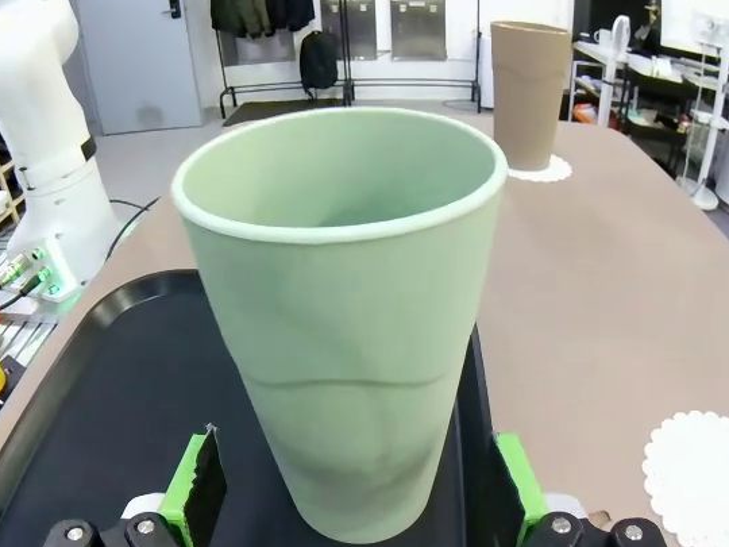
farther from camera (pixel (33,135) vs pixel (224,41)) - Pixel (224,41).
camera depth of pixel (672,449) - 0.22 m.
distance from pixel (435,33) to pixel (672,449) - 3.90 m.
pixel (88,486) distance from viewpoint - 0.21 m.
